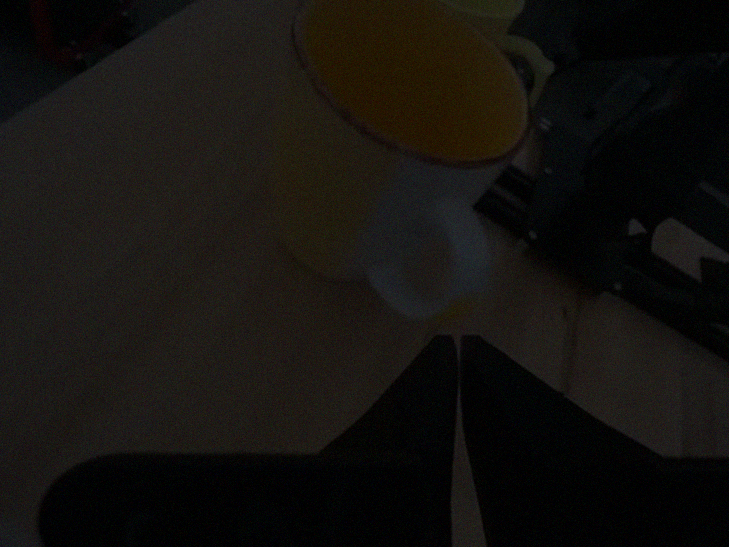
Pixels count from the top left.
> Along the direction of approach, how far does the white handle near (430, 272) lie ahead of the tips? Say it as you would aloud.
fourteen centimetres
